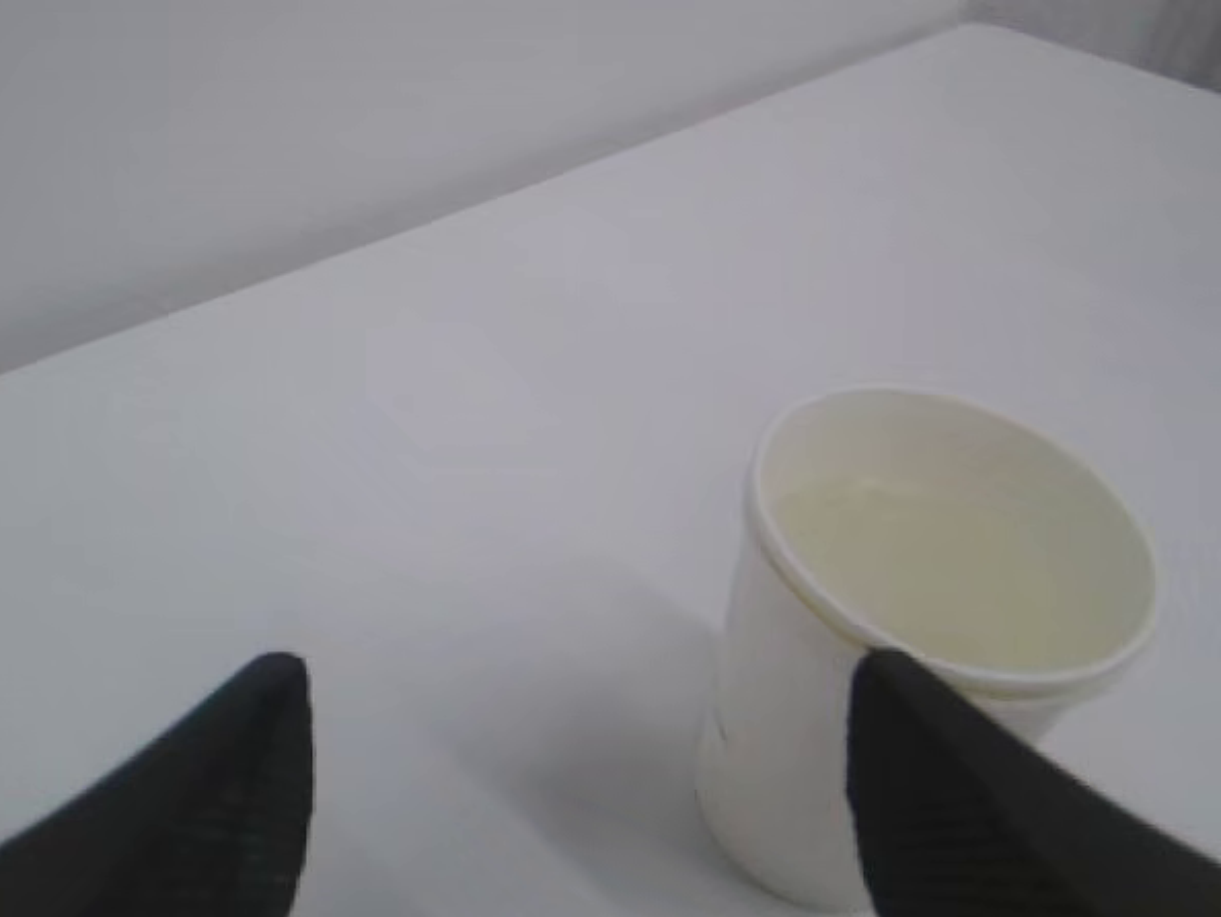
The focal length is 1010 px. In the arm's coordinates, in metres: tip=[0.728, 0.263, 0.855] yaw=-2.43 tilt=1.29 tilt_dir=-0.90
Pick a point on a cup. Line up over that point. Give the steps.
Cup: pixel (771, 772)
Where the gripper would land: below the image
Offset right in the image ≈ 0.045 m
Offset up in the image ≈ 0.039 m
Image right, in the arm's axes = (cos(yaw), sin(yaw)) = (cos(-2.43), sin(-2.43)) = (-0.757, -0.653)
Image up, in the arm's axes = (-sin(yaw), cos(yaw)) = (0.653, -0.757)
Move = offset right * image right + offset up * image up = 0.045 * (-0.757, -0.653) + 0.039 * (0.653, -0.757) = (-0.009, -0.059) m
Target = tip + move = (0.728, 0.263) + (-0.009, -0.059) = (0.719, 0.204) m
Length of the move = sqrt((-0.009)^2 + (-0.059)^2) = 0.060 m
Lined up before moving (within 0.02 m)? 0.060 >= 0.02, so no
